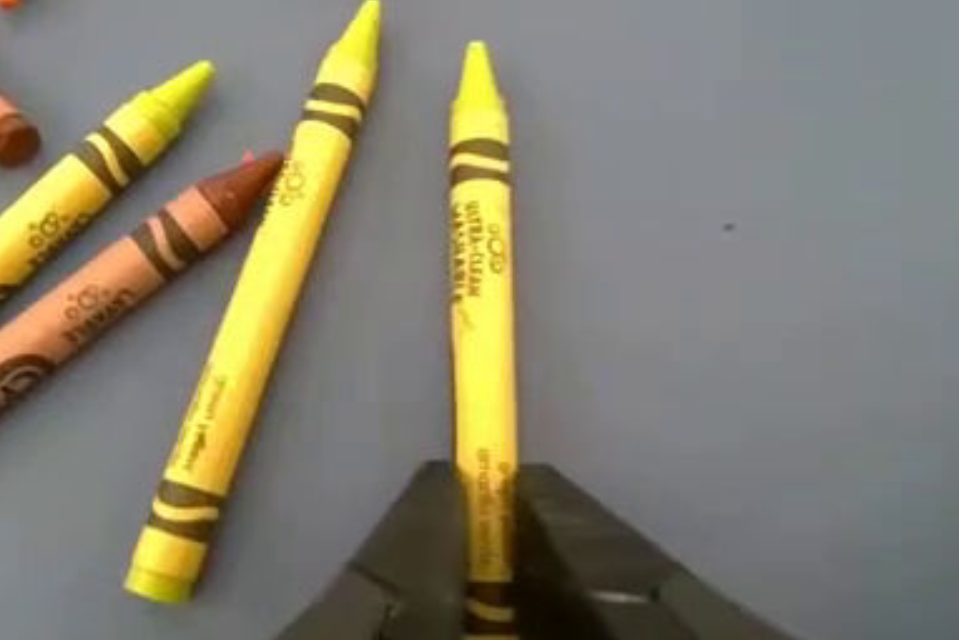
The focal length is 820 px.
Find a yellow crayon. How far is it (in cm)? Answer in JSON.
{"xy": [171, 550], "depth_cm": 10.4}
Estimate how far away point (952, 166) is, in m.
0.119
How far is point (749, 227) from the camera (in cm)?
11.8
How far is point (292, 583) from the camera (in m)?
0.110
